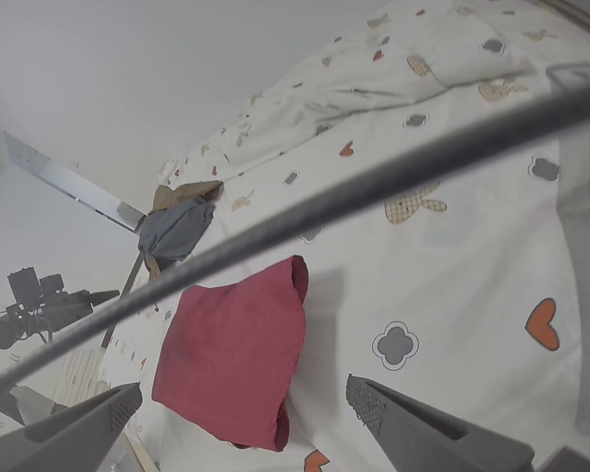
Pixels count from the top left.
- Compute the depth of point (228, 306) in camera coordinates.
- 0.338 meters
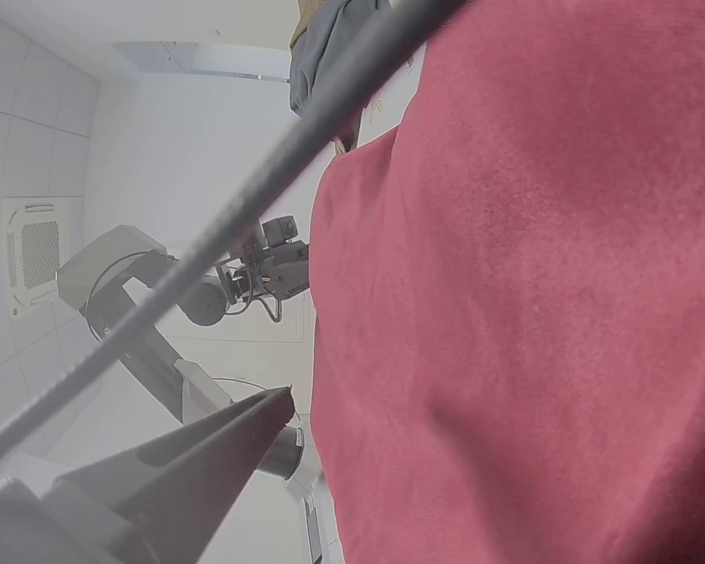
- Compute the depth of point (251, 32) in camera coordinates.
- 1.645 meters
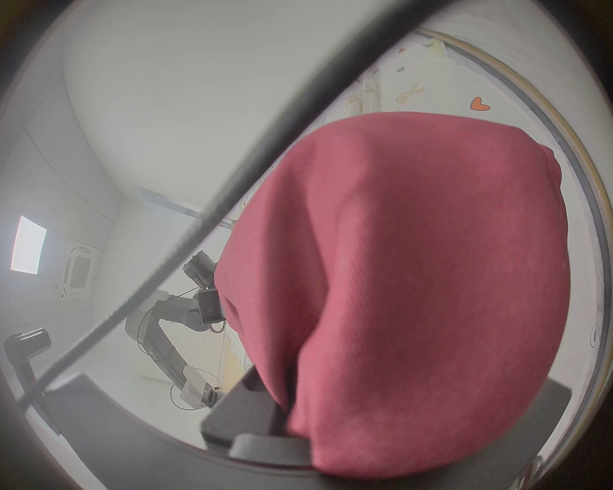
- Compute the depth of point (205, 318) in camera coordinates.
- 0.207 meters
